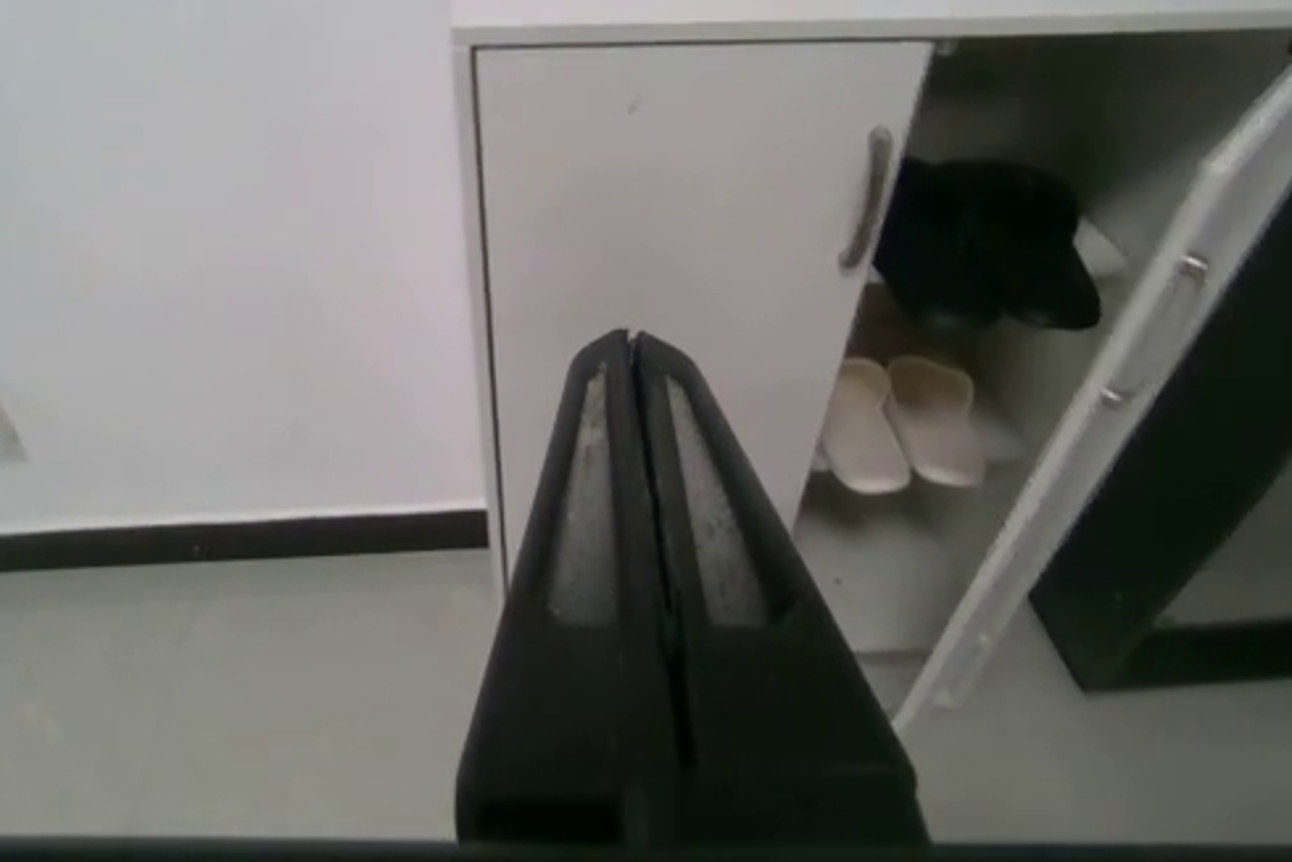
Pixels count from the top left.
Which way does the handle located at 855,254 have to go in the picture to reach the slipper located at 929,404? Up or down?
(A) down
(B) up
(A) down
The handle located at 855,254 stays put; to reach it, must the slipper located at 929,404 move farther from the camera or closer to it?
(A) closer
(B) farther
(A) closer
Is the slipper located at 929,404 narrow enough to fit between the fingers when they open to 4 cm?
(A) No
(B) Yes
(A) No
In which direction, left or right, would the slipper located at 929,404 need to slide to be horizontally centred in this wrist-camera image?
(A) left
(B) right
(A) left
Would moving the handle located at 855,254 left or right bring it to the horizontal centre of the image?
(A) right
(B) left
(B) left
